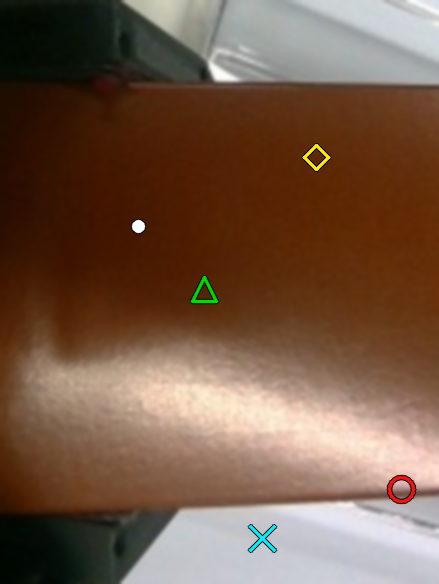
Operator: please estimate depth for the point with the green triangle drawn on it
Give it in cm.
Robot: 7.9 centimetres
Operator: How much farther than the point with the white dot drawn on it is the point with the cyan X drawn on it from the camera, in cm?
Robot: 17.5 centimetres
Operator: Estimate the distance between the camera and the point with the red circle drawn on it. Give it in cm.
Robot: 8.5 centimetres
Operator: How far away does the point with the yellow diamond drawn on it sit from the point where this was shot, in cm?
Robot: 7.9 centimetres
